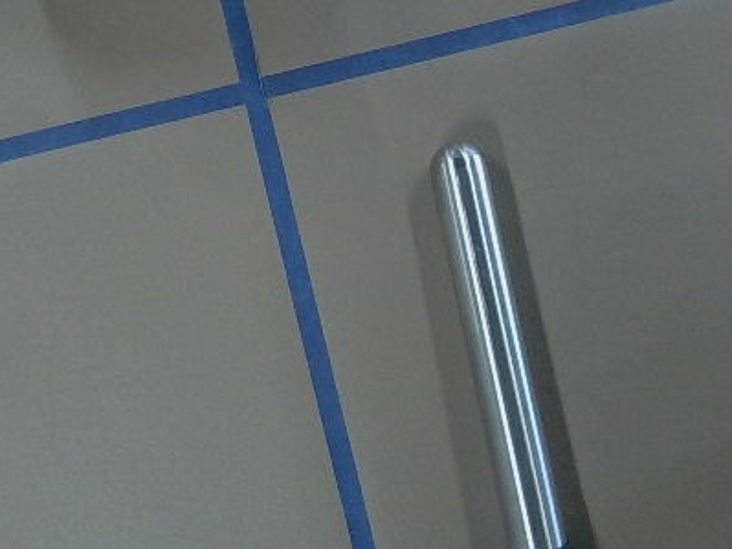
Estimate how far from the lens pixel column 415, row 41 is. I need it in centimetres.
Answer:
37.1 cm
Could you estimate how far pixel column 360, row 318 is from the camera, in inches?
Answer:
14.8 in
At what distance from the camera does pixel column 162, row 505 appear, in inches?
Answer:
14.8 in
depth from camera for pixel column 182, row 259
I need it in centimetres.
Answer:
37.3 cm
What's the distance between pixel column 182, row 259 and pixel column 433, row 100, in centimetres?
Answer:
13.1 cm
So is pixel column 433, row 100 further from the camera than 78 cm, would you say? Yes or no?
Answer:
No
